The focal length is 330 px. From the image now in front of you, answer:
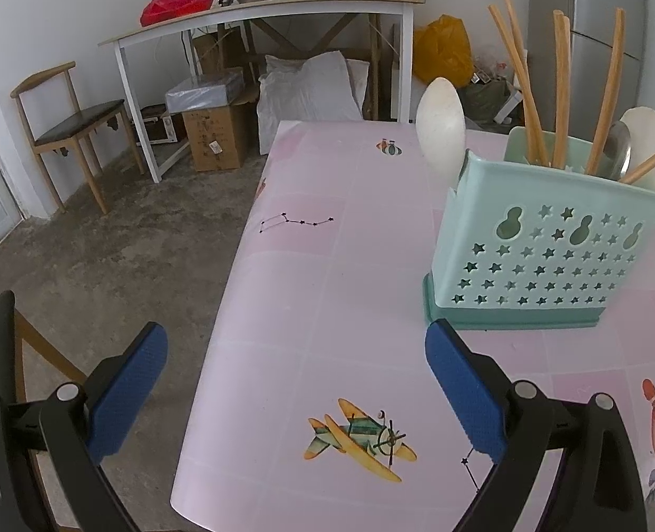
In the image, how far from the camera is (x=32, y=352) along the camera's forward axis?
0.681 m

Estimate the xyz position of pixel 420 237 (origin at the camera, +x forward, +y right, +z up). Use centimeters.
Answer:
(32.0, 9.5, 2.7)

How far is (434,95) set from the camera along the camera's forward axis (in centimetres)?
15.5

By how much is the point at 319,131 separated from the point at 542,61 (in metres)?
1.856

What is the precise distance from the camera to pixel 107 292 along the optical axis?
34.06 inches

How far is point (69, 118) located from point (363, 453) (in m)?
1.772

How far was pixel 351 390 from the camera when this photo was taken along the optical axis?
21.2 centimetres

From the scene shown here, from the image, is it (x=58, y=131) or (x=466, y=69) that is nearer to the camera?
(x=58, y=131)

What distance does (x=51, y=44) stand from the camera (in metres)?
0.857

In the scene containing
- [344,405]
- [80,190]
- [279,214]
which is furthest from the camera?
[80,190]

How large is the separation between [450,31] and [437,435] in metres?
1.932

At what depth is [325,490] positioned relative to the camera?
6.41 inches

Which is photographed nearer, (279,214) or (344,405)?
(344,405)

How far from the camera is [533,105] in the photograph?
0.544 ft

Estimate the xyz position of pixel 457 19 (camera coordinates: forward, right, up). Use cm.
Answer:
(134.9, 79.7, 137.4)

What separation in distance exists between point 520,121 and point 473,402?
2345mm

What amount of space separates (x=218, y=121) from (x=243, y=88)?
26.3 centimetres

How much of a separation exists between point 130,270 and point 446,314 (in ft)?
3.365

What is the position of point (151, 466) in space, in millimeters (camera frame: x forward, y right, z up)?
(535, -369, -456)

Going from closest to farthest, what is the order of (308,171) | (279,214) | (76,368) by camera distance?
(279,214) → (308,171) → (76,368)

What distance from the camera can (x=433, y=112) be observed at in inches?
6.13

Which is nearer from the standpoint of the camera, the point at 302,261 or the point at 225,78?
the point at 302,261

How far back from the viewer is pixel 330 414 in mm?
200
